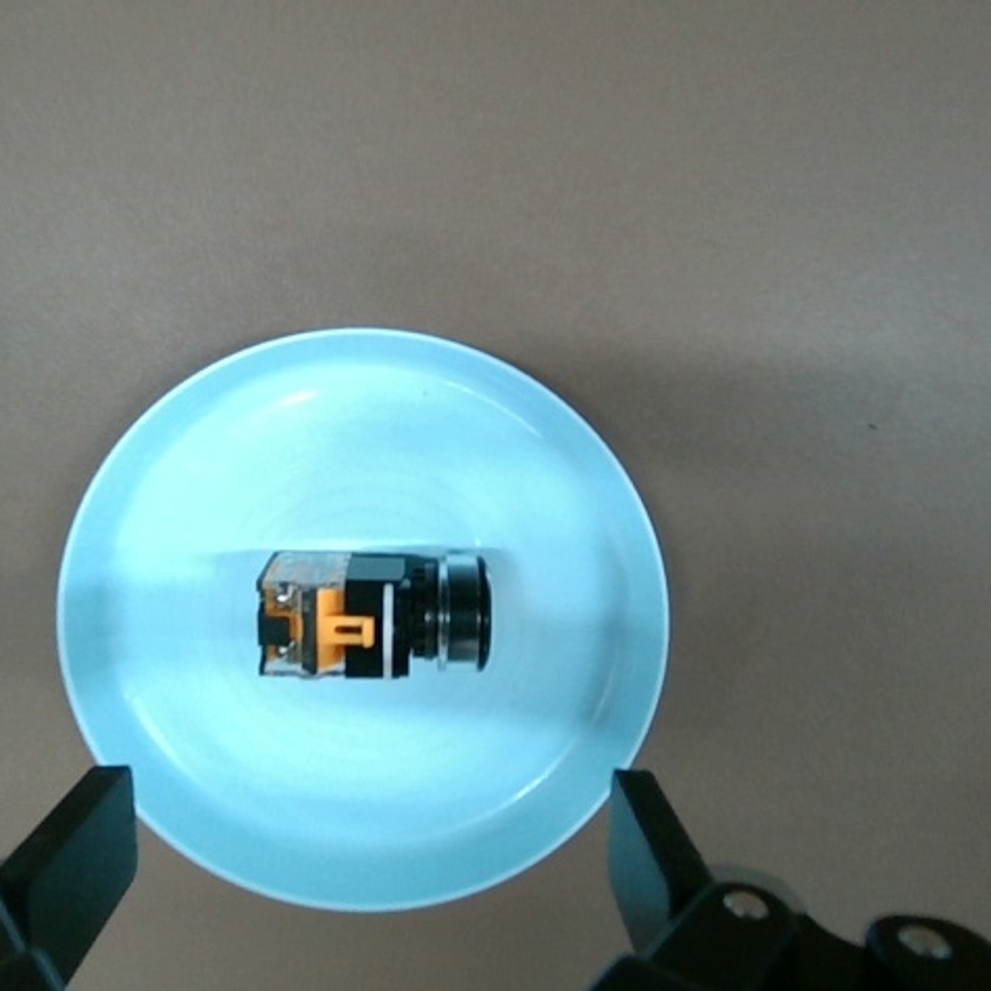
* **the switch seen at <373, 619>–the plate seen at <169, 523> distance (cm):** 7.4
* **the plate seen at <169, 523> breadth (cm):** 18.5
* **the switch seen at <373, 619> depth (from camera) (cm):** 22.5
